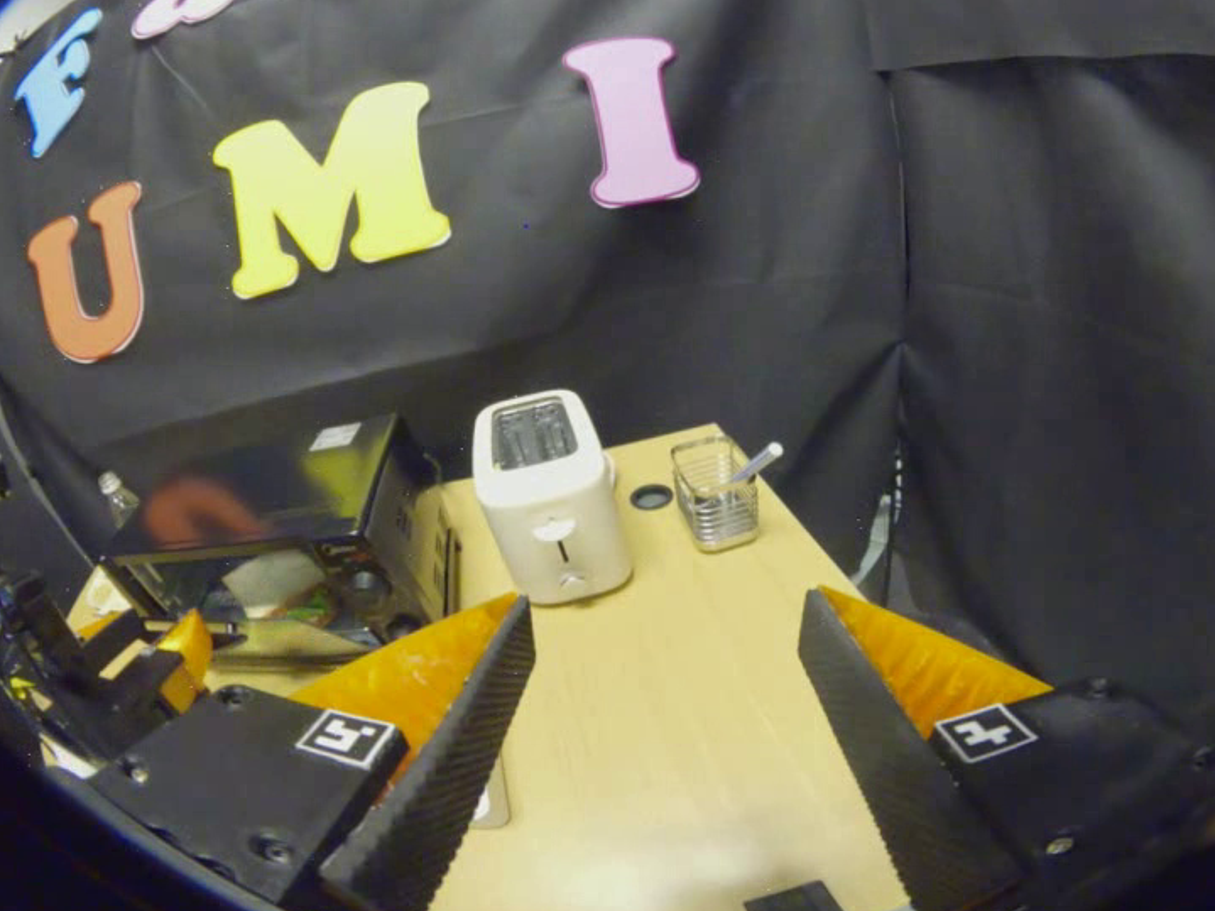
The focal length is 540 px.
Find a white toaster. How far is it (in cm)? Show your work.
Position in the image: (544, 469)
Opposite edges: (483, 513), (613, 484)
Span in pixels = sqrt((613 - 483)**2 + (513 - 484)**2) = 133 px
Real span ~ 12.0 cm
Distance from the camera = focal length * real span / span in pixels = 540 * 12.0 / 133 = 48.7 cm
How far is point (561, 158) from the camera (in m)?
0.717
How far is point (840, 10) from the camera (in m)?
0.695
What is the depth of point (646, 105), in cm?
71.0
